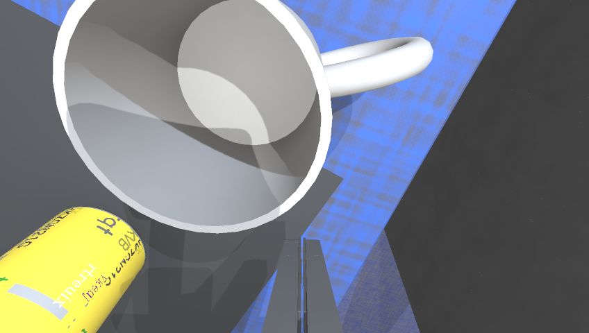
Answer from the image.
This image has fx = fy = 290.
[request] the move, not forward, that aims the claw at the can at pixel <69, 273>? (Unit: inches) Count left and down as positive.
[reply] [4.8, 1.2]
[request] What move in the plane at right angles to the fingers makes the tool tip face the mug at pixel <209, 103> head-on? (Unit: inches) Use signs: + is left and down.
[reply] [2.0, -2.0]
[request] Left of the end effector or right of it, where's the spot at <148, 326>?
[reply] left
